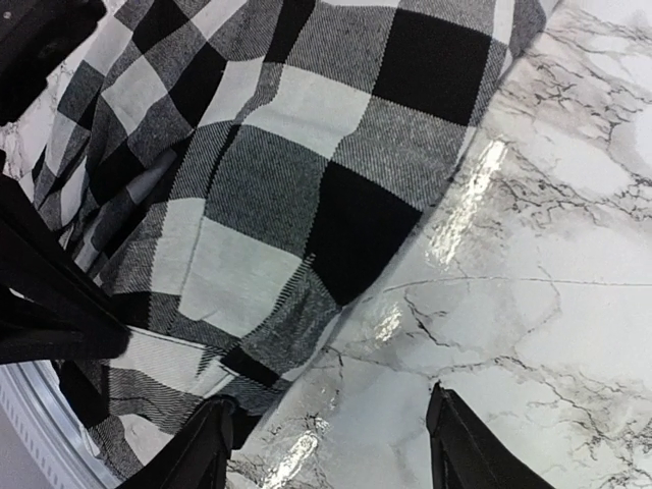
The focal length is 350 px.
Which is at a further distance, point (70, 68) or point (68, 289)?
point (70, 68)

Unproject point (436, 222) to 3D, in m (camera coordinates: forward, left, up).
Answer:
(0.144, -0.051, 0.008)

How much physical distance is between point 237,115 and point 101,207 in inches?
4.24

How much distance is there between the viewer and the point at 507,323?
131 millimetres

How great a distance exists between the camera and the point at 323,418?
0.148 meters

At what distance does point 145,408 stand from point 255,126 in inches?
4.79

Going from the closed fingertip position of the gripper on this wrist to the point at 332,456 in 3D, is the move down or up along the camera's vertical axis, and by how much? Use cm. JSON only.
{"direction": "down", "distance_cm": 5.0}

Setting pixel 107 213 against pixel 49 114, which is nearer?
pixel 107 213

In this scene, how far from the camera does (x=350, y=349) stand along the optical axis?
0.149 meters

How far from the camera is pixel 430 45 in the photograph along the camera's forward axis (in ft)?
0.384

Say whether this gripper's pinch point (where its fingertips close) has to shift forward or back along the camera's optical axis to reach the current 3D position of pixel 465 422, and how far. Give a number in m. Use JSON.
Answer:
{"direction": "back", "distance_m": 0.021}

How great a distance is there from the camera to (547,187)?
0.429ft

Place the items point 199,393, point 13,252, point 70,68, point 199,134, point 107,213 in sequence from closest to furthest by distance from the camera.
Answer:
1. point 13,252
2. point 199,393
3. point 199,134
4. point 107,213
5. point 70,68

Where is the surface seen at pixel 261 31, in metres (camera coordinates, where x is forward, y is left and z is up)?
(0.150, 0.028, 0.104)

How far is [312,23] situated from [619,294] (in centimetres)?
18.3

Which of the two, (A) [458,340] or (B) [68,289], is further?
(A) [458,340]

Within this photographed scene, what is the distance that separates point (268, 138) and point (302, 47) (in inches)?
1.90

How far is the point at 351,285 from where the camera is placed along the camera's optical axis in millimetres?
122

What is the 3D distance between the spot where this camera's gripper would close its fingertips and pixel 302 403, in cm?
6.4

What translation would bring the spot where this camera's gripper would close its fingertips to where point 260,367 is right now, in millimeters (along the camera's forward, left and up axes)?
(27, 22, 7)

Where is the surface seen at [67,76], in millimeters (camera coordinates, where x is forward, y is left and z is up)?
(246, 234, 154)

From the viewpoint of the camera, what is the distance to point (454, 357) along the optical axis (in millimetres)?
136

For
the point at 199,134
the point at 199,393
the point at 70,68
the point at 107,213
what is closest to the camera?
the point at 199,393

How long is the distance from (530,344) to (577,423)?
49mm

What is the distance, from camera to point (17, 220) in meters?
0.094

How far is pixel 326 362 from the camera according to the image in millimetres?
151

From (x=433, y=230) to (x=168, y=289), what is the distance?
4.27 inches
